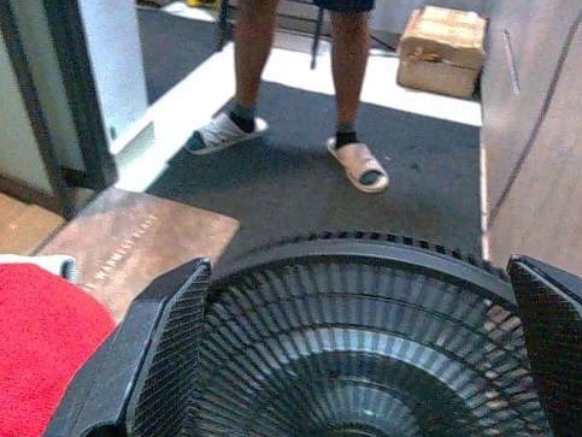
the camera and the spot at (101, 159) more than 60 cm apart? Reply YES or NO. YES
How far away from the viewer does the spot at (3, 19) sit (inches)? 34.4 in
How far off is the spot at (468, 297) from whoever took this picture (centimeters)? 25.9 cm
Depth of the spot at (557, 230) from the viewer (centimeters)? 72.9 cm
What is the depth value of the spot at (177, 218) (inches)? 45.4 in
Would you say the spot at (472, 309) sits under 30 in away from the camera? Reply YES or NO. YES
